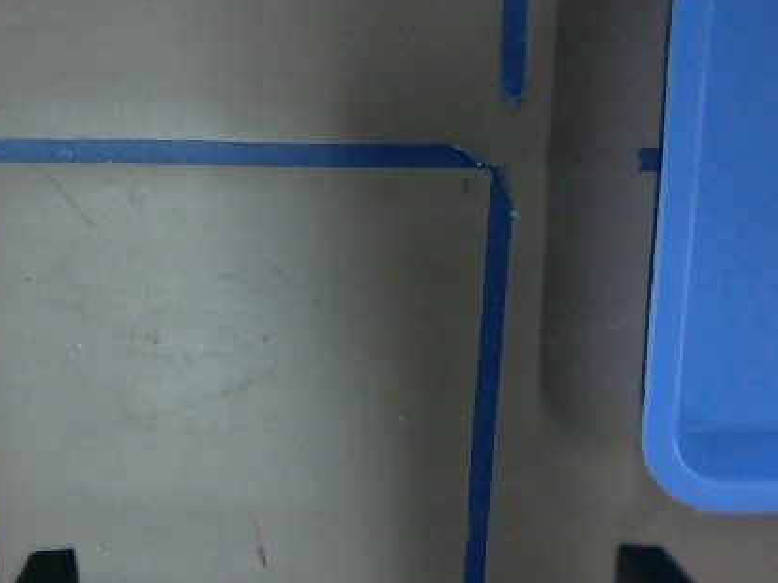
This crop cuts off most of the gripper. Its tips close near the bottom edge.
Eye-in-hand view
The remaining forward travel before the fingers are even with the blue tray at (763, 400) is 9.1 inches.
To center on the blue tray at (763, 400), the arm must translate right.
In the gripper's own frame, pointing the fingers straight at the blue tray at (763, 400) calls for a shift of 7.9 inches to the right and 1.6 inches down.
